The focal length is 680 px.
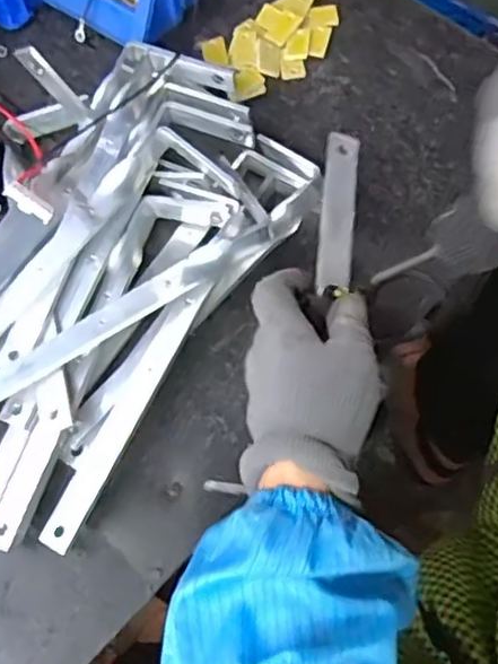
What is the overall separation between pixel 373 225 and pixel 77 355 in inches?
8.91

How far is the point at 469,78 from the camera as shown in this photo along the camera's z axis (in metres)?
0.52

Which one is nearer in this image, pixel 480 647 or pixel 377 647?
pixel 377 647

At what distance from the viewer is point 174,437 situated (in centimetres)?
43.7

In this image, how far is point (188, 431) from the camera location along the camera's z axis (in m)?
0.44

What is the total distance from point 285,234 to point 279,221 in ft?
0.03

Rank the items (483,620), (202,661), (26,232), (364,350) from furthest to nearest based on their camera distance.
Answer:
(483,620) → (26,232) → (364,350) → (202,661)

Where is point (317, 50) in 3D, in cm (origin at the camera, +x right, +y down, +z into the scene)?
(5.6, -22.6, 54.8)

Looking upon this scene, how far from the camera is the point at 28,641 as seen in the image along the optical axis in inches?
15.59

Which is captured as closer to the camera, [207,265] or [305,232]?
[207,265]

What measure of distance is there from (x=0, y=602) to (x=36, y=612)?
0.078 ft

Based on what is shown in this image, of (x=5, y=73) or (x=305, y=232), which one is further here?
(x=5, y=73)

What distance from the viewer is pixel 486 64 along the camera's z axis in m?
0.53

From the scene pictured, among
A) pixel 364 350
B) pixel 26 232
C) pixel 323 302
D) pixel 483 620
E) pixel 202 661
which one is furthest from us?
pixel 483 620

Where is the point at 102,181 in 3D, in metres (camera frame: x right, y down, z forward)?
(-0.099, -0.102, 0.467)

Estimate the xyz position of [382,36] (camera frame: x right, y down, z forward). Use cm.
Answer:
(10.8, -23.7, 54.7)

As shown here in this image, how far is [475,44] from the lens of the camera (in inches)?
21.24

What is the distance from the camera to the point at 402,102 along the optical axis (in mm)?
528

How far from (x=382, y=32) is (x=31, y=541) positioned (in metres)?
0.46

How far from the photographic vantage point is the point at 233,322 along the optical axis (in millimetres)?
467

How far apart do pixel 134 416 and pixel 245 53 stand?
1.008ft

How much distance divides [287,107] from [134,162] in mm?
140

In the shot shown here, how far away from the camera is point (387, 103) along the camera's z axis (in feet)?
1.73
